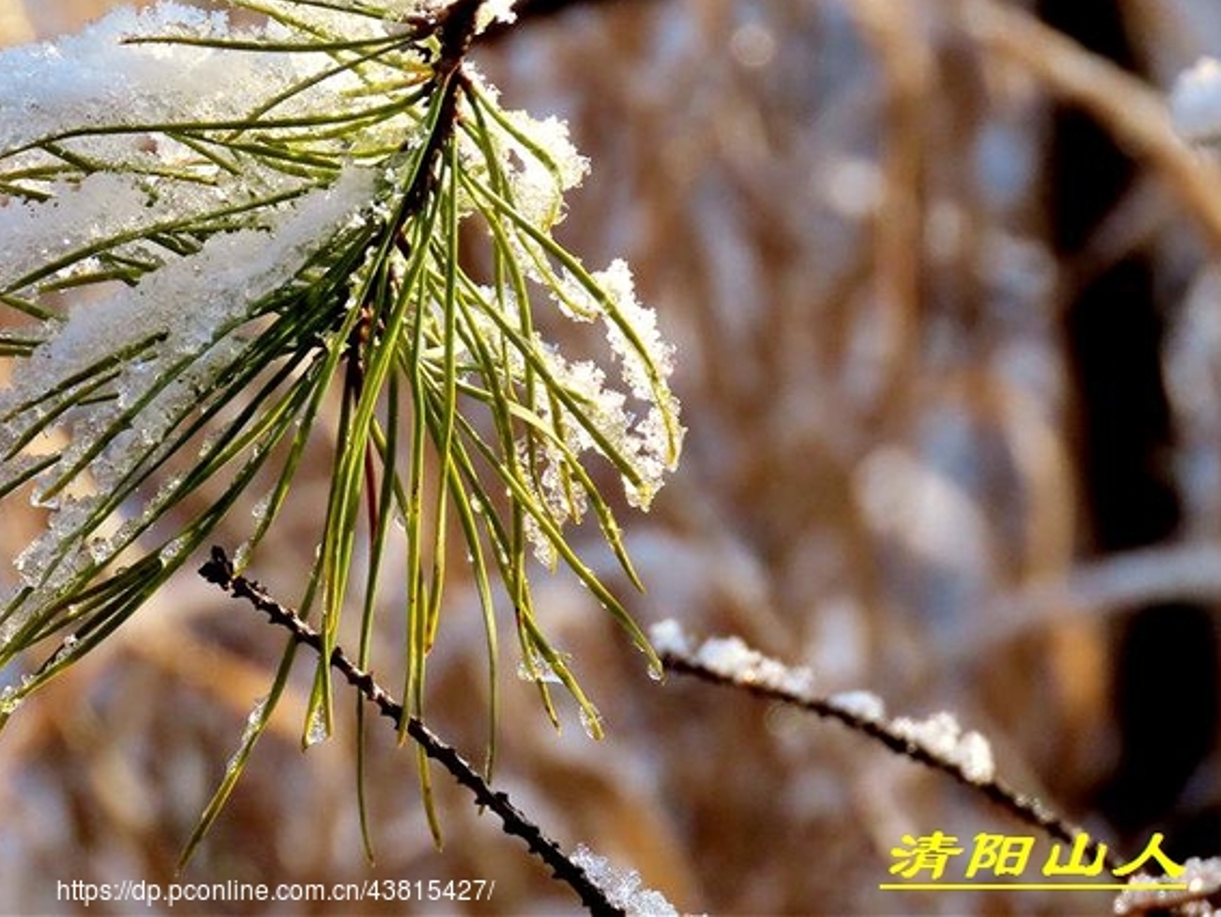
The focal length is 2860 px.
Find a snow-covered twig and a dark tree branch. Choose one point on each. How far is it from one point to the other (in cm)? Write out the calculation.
Snow-covered twig: pixel (857, 715), depth ~ 39.4 cm
Dark tree branch: pixel (415, 732), depth ~ 33.4 cm
Difference in the image plane ~ 6.5 cm
Depth difference = 39.4 - 33.4 = 6.0 cm
Distance = sqrt(difference in the image plane**2 + depth difference**2) = sqrt(6.5**2 + 6.0**2) = 8.8 cm
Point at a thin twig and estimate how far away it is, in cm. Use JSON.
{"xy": [885, 738], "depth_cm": 38.9}
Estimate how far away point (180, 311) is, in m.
0.34
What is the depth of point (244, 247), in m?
0.34
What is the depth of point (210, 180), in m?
0.35
